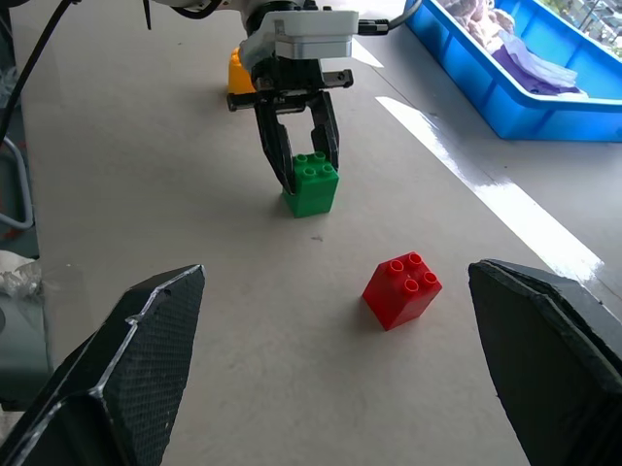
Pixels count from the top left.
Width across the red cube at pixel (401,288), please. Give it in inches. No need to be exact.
About 2 in.
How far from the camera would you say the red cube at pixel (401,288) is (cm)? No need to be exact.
About 23 cm.
